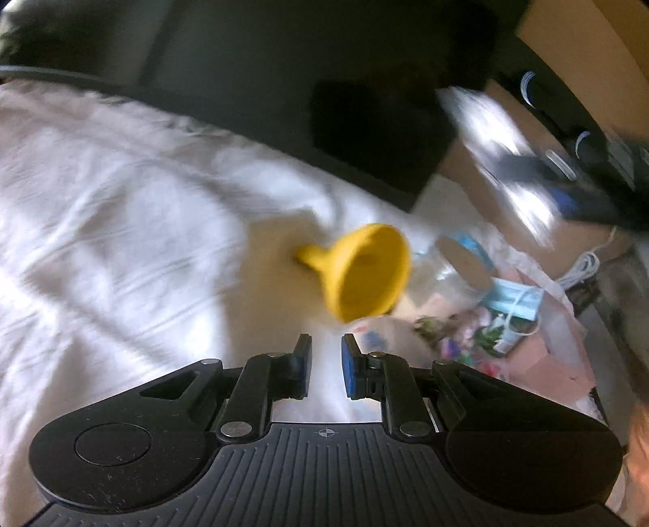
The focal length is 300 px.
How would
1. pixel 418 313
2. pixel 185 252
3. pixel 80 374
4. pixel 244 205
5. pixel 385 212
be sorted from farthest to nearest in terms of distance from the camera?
pixel 385 212
pixel 244 205
pixel 418 313
pixel 185 252
pixel 80 374

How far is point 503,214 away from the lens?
17.90 inches

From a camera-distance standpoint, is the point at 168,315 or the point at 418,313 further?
the point at 418,313

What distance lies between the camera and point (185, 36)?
0.680 feet

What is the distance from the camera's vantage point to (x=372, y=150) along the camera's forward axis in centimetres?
27.6

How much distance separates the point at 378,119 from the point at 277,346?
0.22 metres

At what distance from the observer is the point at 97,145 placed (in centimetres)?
23.7

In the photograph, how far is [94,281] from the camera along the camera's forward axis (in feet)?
0.54

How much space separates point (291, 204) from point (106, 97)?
0.880ft

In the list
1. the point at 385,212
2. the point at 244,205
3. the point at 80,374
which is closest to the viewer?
the point at 80,374

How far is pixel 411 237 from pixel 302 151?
195 millimetres

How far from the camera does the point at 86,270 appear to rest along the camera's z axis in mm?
163

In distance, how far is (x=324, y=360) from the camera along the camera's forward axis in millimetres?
252

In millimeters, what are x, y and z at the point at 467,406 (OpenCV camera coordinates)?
(35, 34, 64)

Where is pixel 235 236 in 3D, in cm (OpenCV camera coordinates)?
(-7.4, -2.7, 23.7)

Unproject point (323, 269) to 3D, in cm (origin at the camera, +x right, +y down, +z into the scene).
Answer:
(-0.3, 0.0, 26.1)

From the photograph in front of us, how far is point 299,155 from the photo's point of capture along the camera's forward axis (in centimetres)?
28.1

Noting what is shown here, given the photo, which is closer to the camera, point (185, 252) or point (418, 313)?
point (185, 252)

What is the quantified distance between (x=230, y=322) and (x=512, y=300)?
0.918 feet

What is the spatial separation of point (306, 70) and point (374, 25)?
7.8cm

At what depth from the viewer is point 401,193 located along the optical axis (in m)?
0.30

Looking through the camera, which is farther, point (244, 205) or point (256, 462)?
point (244, 205)

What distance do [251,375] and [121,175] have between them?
0.775ft
